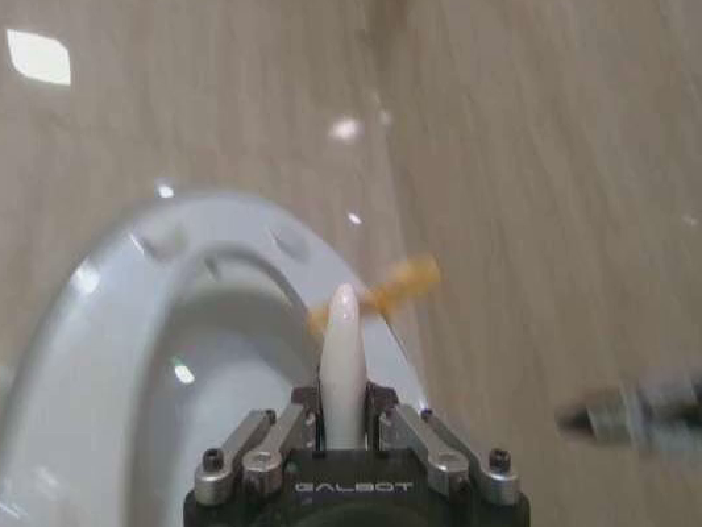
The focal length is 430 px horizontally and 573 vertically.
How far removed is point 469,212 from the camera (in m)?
0.84

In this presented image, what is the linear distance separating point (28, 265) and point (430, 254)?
73.1cm

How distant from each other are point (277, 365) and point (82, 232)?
16.19 inches

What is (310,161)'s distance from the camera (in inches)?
36.33

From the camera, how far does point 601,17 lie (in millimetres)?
634

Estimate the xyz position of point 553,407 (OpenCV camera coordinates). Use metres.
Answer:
(0.313, 0.168, 0.677)

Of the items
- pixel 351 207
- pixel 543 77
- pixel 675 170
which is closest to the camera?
pixel 675 170

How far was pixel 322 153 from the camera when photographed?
3.112 feet

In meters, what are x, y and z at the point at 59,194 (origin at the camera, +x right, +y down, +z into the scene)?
(-0.461, -0.082, 0.651)

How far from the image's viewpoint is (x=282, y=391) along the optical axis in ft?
1.49

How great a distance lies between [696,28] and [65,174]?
0.89 metres

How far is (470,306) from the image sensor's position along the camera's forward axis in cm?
83.6

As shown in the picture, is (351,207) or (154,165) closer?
(154,165)

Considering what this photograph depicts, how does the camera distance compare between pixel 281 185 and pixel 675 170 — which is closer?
pixel 675 170

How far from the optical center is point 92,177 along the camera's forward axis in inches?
26.97

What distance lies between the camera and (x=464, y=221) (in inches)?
33.79

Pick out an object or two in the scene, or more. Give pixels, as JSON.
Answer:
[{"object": "toilet brush", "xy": [343, 362]}]

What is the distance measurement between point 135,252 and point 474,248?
2.063 feet
